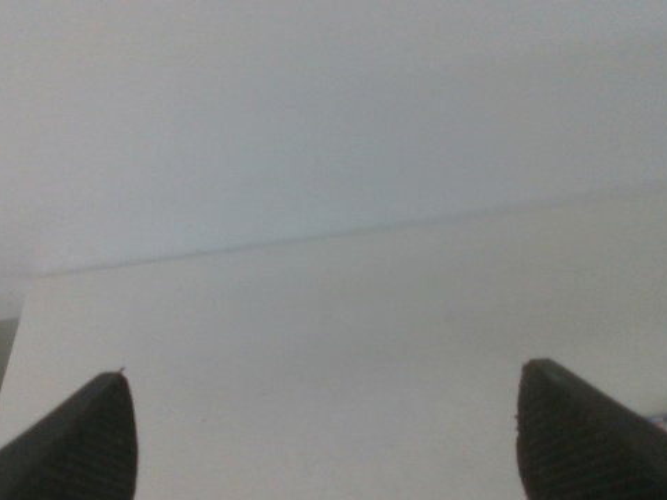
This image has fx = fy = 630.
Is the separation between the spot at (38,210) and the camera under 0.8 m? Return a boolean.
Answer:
true
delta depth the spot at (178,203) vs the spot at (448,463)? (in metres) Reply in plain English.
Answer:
Depth difference is 0.155 m.
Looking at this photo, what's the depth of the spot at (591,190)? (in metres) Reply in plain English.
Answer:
Maybe 0.708 m.
